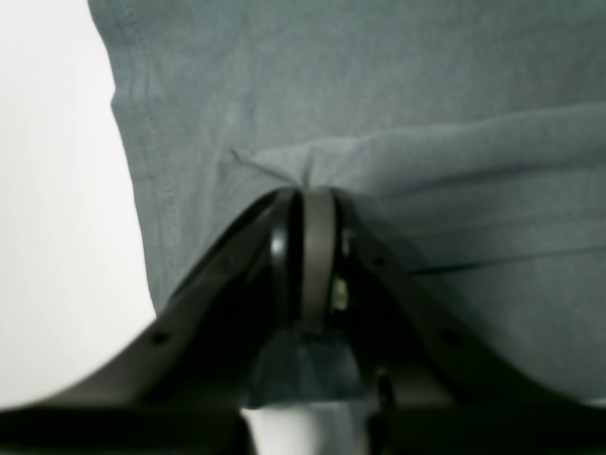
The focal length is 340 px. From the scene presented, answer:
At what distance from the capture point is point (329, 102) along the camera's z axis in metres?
0.13

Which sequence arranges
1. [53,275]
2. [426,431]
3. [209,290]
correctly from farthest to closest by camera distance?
1. [53,275]
2. [209,290]
3. [426,431]

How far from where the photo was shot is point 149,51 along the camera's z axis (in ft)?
0.47

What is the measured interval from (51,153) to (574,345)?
0.742 feet

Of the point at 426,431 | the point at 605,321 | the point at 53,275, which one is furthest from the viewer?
the point at 53,275

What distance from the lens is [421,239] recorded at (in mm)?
129

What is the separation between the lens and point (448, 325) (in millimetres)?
67

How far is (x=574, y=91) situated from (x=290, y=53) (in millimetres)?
100

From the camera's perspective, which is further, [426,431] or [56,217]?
[56,217]

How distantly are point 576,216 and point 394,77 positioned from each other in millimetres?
81

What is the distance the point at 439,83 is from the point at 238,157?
3.08 inches

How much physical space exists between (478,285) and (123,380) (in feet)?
0.39

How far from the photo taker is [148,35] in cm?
14.4

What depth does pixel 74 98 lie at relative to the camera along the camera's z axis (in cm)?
14.7

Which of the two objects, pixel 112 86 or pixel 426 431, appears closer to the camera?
pixel 426 431

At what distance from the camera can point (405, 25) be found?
0.12 m

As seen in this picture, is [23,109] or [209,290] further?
[23,109]

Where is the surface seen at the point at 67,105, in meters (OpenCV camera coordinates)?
(-0.101, -0.052, 0.148)

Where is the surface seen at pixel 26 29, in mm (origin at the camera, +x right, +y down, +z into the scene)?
(-116, -84, 146)

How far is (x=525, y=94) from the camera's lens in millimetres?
118

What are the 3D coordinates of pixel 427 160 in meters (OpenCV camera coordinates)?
(0.043, -0.023, 0.118)

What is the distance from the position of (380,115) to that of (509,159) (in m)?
0.05

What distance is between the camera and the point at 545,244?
12.1 centimetres
